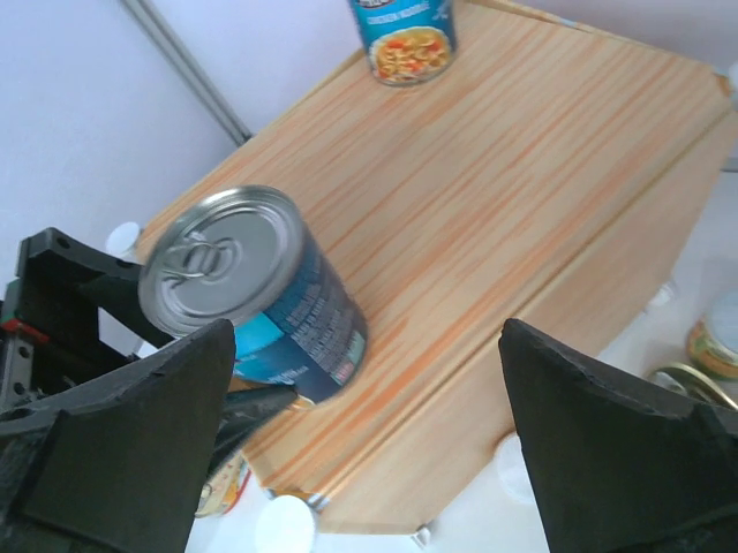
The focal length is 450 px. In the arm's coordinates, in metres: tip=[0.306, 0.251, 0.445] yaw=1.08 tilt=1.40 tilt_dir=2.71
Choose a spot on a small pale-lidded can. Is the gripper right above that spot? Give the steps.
Small pale-lidded can: at (713, 336)
Spot straight below the gripper: (451, 421)
Error right in the picture ≈ 0.232 m
Error up in the picture ≈ 0.098 m
Picture right, in the arm's axes = (cos(yaw), sin(yaw)) = (cos(1.08), sin(1.08)) = (0.471, 0.882)
Picture up, in the arm's axes = (-sin(yaw), cos(yaw)) = (-0.882, 0.471)
Move = error right · picture right + error up · picture up = 0.232 · (0.471, 0.882) + 0.098 · (-0.882, 0.471) = (0.023, 0.251) m
New position = tip + move = (0.306, 0.251) + (0.023, 0.251) = (0.329, 0.502) m
Length of the move = √(0.023² + 0.251²) = 0.252 m
Lined up (within 0.02 m)? 0.252 ≥ 0.02, so no
